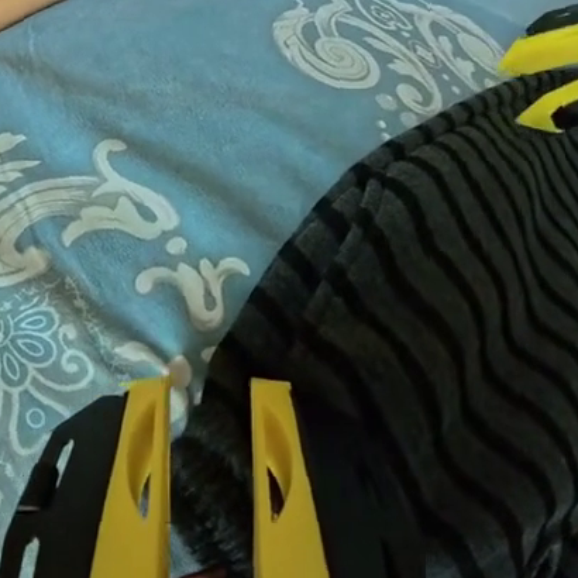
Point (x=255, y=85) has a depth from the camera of 30.1 centimeters.
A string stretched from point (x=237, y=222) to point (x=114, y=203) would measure 8.1 centimeters.
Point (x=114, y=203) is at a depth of 24.5 centimeters.
